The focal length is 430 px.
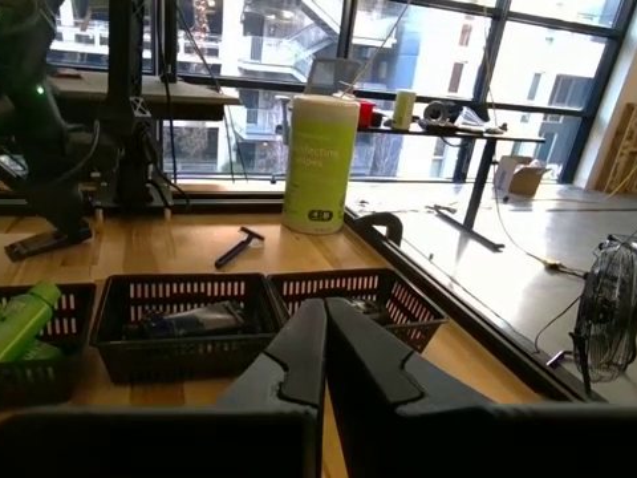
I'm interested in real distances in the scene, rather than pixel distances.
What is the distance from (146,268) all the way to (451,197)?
3796mm

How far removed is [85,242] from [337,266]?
35.2cm

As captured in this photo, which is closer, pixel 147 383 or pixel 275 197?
pixel 147 383

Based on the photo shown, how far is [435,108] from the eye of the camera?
284.0 cm

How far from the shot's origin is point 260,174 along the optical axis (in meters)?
3.612

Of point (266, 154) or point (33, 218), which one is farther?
point (266, 154)

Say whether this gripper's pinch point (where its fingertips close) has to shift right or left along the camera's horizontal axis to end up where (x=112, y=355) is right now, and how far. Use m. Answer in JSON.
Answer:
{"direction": "left", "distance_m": 0.161}

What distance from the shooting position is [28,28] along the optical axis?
419mm

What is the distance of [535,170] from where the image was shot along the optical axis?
4284mm

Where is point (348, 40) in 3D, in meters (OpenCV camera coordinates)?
(0.238, -1.625, 3.547)

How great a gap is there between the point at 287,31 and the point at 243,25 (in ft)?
1.143

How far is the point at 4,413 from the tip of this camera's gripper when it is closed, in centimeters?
32.2

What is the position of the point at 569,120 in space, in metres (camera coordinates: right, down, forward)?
(2.629, -1.249, 4.694)

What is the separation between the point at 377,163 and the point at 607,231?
2004mm

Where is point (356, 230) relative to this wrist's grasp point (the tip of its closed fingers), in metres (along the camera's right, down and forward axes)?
(0.060, -0.033, 0.630)

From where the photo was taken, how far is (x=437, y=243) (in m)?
3.064

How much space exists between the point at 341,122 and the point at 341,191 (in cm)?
11.2

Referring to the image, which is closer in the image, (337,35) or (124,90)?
(124,90)

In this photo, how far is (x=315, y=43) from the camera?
136.70 inches

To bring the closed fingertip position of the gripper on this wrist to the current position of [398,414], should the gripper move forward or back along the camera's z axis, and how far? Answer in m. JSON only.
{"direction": "back", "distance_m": 0.052}

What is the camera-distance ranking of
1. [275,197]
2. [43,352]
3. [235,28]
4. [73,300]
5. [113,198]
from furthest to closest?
1. [235,28]
2. [275,197]
3. [113,198]
4. [73,300]
5. [43,352]

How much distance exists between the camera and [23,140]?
1.535 ft

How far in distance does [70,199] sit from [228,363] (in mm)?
308

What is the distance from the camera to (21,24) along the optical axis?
1.357ft

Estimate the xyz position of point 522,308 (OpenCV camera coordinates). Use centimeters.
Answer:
(106.6, 36.7, 234.0)

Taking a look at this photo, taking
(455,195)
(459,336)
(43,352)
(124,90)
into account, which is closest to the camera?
(43,352)

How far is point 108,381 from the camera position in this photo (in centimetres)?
34.6
